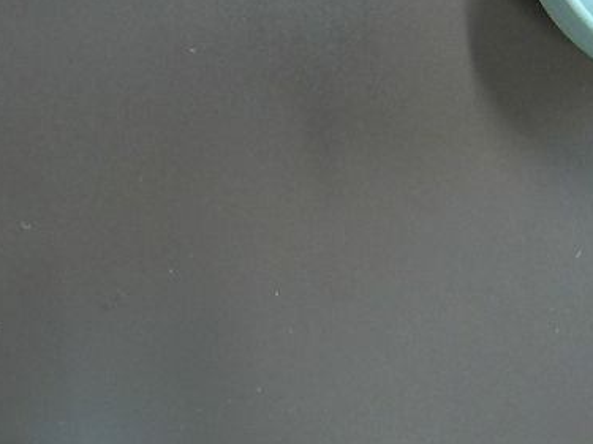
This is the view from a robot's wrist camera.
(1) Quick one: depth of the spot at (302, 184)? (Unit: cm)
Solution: 27.9
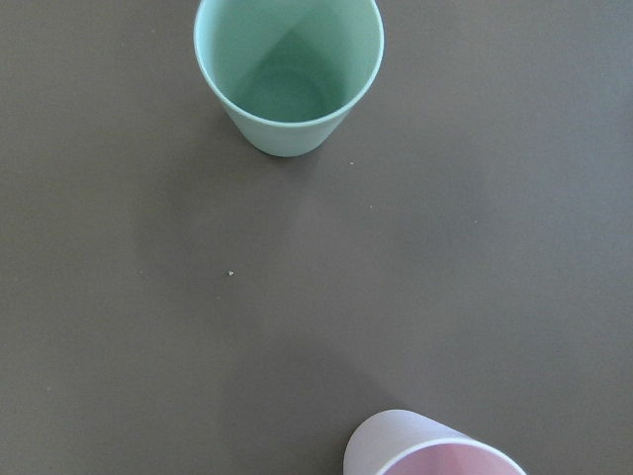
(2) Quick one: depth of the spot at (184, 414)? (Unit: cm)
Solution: 24.2
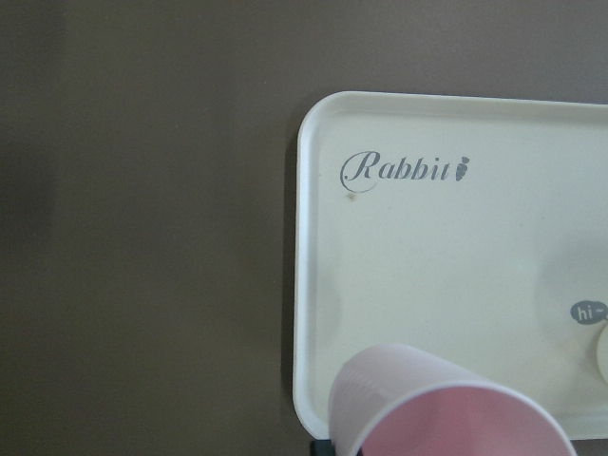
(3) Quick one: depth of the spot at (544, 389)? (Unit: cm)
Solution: 29.4
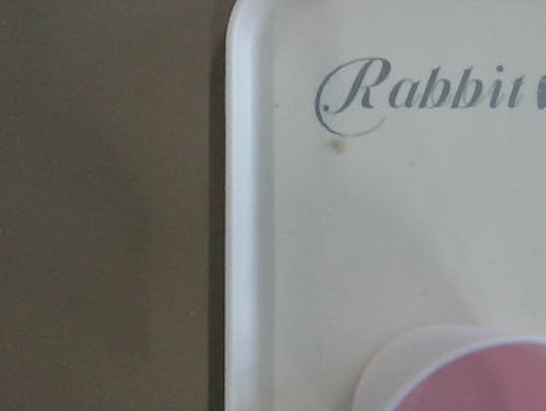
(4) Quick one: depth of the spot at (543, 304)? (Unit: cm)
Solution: 22.3
